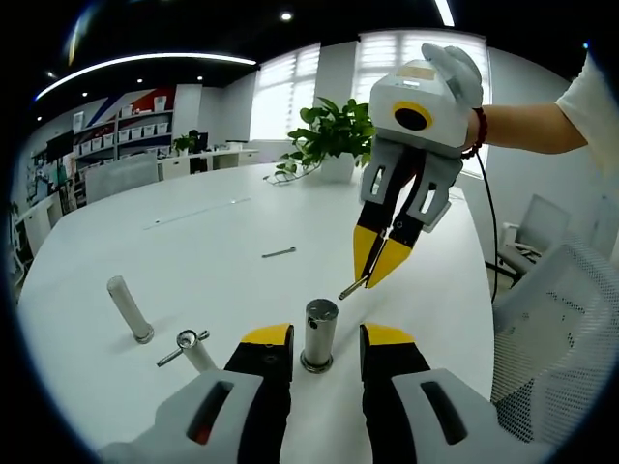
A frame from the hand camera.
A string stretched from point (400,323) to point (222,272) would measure 8in.
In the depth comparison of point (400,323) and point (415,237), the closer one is point (415,237).
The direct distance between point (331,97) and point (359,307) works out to 119in.
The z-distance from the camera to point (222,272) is 9in.
